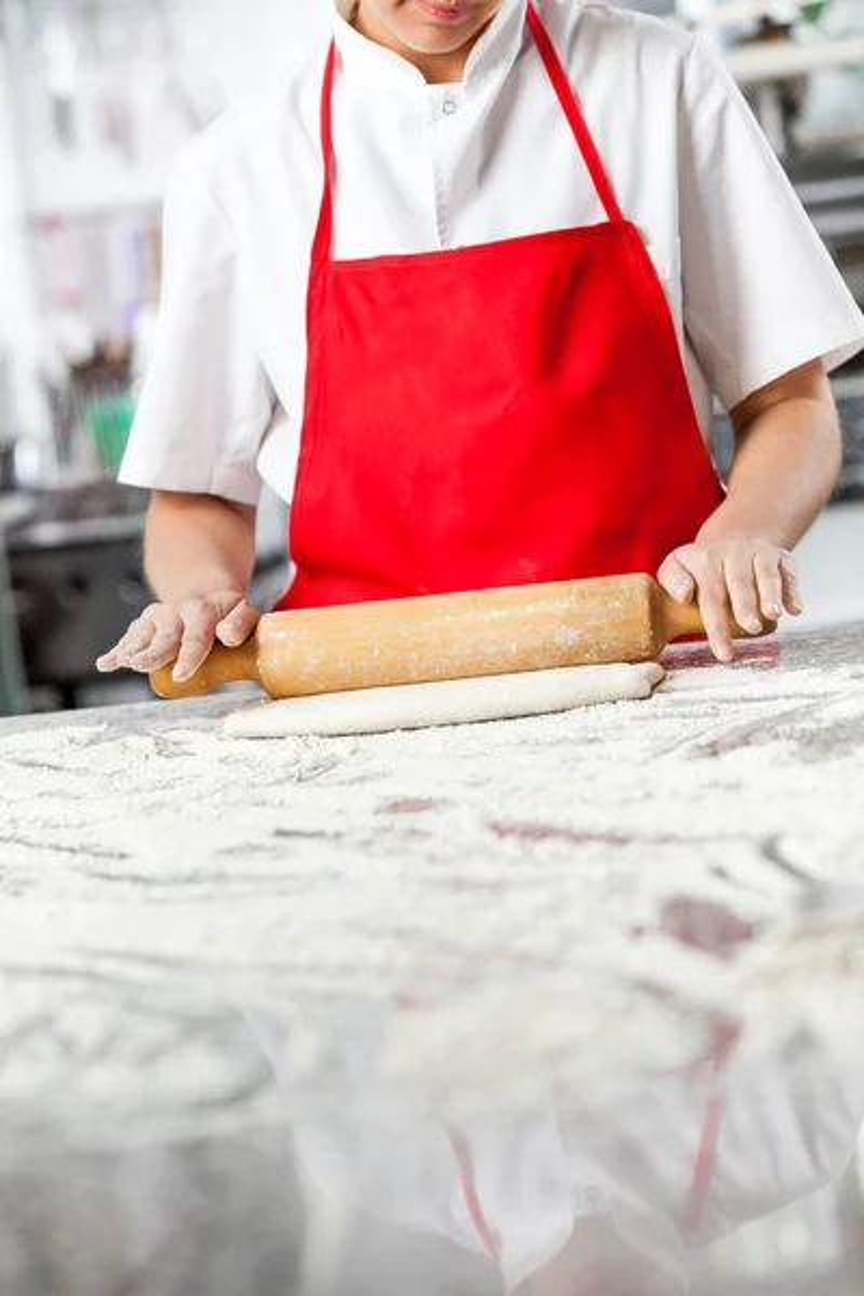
Q1. how long is the thing, the rolled dough near (x=446, y=700)
I need it in metres. No need to be exact. Format: JSON
A1. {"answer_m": 0.3}

Q2. Estimate the physical length of the wooden rolling pin near (x=450, y=638) from the picture. I need it in metres. No need to be exact. Format: JSON
A2. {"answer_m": 0.4}

